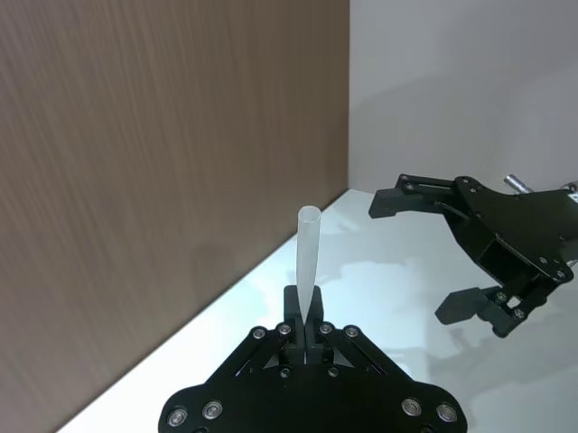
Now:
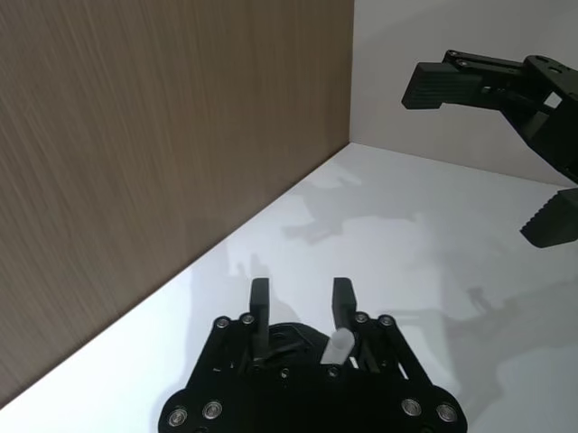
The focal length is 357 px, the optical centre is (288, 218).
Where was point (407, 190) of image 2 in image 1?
[399, 237]
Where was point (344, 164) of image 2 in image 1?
[344, 211]
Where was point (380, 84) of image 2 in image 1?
[375, 141]
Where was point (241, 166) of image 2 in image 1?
[252, 216]
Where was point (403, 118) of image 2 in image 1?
[396, 171]
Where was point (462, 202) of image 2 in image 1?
[448, 249]
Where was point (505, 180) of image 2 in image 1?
hidden
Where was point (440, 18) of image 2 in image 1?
[425, 91]
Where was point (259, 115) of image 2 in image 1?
[269, 172]
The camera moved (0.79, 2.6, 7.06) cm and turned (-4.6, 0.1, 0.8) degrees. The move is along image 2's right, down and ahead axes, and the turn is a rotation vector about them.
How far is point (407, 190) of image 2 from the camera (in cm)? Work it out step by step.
Same point in image 1: (399, 237)
Lens distortion: small
With the camera's turn undone = (399, 237) rotated by (4.6, -0.1, -0.8) degrees = (398, 207)
Shift in y = 207 - 190 = 17 px
Pixels from centre = 207 - 218 = -11 px
Depth = (focal length * move down - pixels from centre * move ahead) / shift = (357 * 2.6 - (-11) * 7.06) / 17 = (928.2 - (-77.66)) / 17 = 1005.86 / 17 = 59.2 cm
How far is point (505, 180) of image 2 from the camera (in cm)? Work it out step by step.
Same point in image 1: hidden, so can't triangulate
Depth: about 60.0 cm
